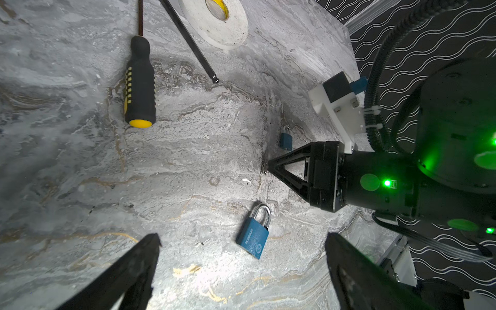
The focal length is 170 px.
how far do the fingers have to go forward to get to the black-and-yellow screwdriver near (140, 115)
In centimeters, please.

9.3

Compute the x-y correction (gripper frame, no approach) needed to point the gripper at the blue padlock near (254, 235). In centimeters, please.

right: 1.5 and down: 10.7

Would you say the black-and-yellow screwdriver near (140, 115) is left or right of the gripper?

left

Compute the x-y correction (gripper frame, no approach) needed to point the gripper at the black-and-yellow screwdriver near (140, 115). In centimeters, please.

left: 9.3 and up: 3.9

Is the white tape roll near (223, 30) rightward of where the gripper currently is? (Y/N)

N

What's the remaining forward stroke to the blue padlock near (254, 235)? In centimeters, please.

8.8

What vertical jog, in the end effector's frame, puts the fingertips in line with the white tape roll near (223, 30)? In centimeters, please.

up: 11.5

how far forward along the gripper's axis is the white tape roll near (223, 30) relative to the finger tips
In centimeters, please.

25.2

